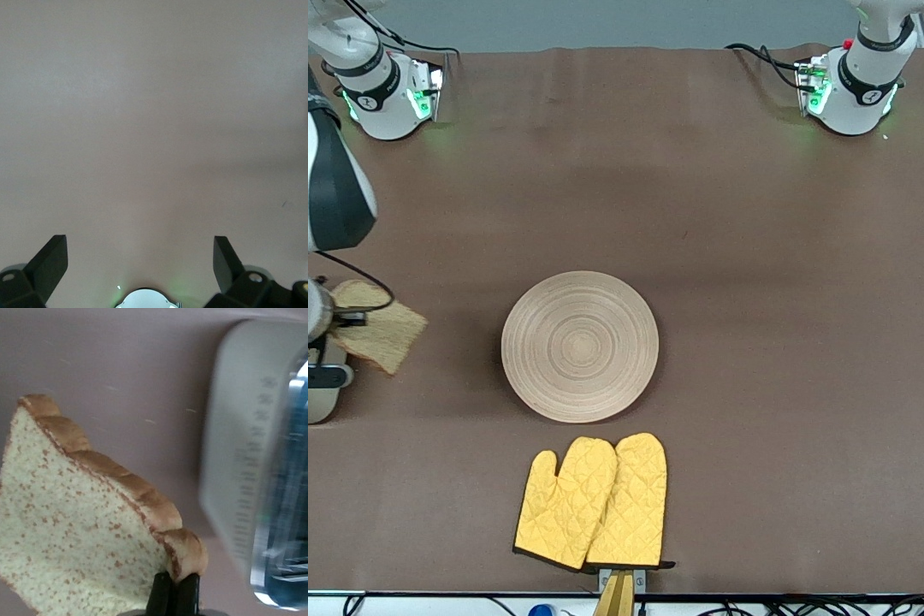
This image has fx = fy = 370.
1. Measure the straight-line distance from the bread @ (80,534) to the surface at (139,584). Report lengths in cm. Digits only.
3.7
2. How much is the distance from the surface at (264,392) to the surface at (244,360)? Report lengths in cm. Digits only.
5.8
3. Tell me the distance between the surface at (26,365) and the surface at (211,402). Report lengths in cm. Digits only.
19.4
4. At what distance from the camera does the surface at (264,392) appear? Report lengths in cm. Digits only.
27.4
